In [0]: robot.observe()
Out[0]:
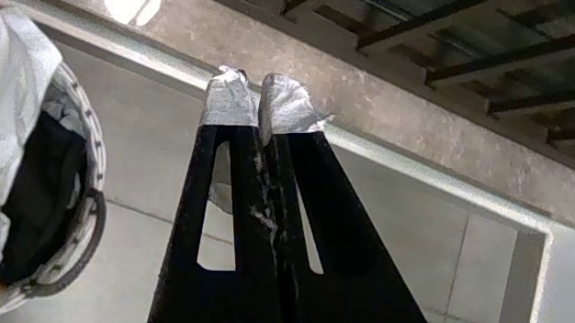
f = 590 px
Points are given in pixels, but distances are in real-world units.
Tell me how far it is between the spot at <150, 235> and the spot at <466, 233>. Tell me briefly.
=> About 74.1 cm apart.
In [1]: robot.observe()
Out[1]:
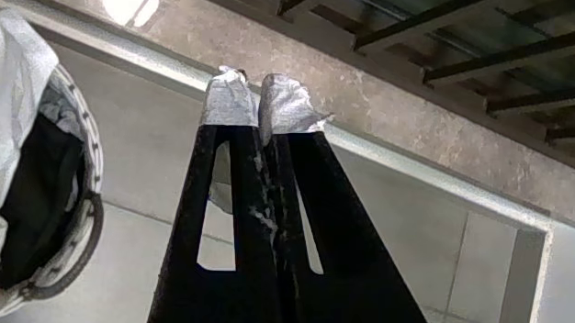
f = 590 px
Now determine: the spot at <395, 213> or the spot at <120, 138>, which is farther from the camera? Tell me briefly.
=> The spot at <395, 213>, I'd say.
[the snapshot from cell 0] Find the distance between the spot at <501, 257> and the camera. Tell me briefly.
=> Approximately 149.4 cm.
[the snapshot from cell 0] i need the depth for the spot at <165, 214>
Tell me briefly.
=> Its depth is about 113.0 cm.
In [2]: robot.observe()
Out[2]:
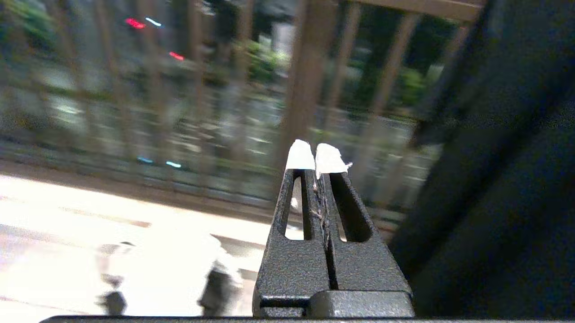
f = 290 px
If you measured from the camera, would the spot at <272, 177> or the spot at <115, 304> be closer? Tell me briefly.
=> Pretty sure it's the spot at <115, 304>.
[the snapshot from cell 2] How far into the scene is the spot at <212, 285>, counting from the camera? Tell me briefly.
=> That's 78.6 cm.
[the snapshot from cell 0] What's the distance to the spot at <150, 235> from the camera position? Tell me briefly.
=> Estimated at 113.0 cm.
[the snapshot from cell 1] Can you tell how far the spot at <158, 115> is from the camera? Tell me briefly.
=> Estimated at 112.0 cm.
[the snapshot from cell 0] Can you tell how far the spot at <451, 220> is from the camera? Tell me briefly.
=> The spot at <451, 220> sits about 143.1 cm away.
